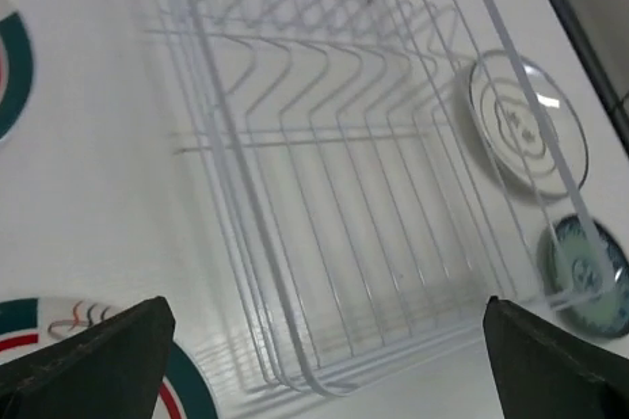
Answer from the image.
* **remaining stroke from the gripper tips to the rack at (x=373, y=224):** 24.4 cm
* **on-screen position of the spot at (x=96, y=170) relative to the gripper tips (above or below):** Above
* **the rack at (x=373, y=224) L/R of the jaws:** Right
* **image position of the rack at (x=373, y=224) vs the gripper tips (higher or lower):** Higher
